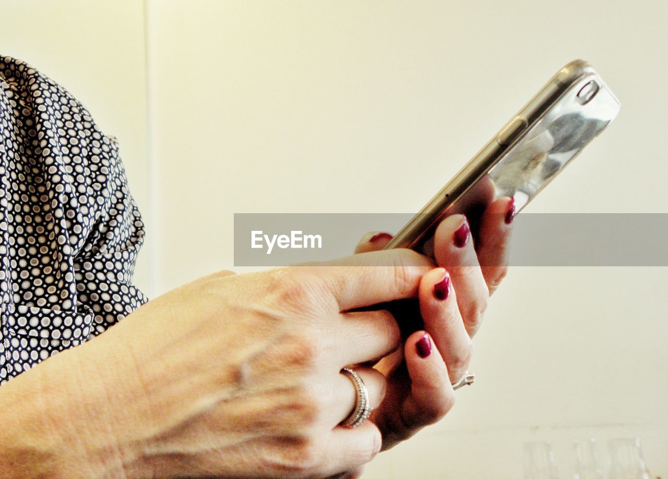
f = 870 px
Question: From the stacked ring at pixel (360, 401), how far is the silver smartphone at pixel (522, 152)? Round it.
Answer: 4 inches

